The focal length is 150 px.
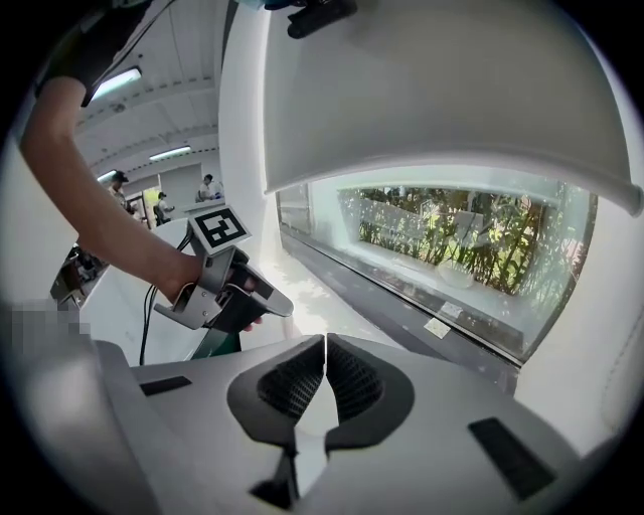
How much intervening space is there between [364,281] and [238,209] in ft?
1.907

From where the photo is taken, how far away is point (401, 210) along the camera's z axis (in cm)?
42.1

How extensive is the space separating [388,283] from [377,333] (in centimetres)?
14.4

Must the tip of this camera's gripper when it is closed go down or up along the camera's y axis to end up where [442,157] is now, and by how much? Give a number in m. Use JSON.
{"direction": "up", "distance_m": 0.158}

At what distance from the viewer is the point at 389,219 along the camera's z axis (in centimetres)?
46.8

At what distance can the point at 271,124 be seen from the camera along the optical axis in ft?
1.404

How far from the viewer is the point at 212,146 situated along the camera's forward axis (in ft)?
10.242

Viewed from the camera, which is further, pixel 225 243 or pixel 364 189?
pixel 364 189

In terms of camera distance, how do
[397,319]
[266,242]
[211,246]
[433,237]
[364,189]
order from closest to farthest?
1. [211,246]
2. [397,319]
3. [433,237]
4. [364,189]
5. [266,242]

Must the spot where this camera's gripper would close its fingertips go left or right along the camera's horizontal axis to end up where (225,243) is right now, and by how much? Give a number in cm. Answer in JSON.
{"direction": "left", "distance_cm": 10.7}

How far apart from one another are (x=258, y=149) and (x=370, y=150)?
0.576 m

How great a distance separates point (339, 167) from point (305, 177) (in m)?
0.121

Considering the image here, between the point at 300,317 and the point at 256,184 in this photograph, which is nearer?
the point at 300,317

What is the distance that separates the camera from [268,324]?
13.37 inches

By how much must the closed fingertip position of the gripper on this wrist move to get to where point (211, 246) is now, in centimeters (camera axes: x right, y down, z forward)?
(-11.6, -6.5, 3.9)

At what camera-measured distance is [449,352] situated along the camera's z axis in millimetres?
182

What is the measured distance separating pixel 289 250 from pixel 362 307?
1.781 feet

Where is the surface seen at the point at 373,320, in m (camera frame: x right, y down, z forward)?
(0.112, 0.140, 0.319)

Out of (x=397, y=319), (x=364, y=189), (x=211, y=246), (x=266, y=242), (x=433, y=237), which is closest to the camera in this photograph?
(x=211, y=246)

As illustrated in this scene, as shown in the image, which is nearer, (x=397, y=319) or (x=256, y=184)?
(x=397, y=319)

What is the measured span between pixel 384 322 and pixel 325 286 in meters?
0.235

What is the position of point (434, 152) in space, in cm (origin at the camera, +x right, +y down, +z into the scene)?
(11.9, -11.4, 12.3)

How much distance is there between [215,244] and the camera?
15.0cm

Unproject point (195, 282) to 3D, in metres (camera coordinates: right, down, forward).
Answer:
(-0.141, 0.027, 0.137)

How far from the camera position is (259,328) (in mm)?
326

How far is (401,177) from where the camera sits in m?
0.388

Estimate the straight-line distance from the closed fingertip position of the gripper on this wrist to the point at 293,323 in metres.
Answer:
0.268
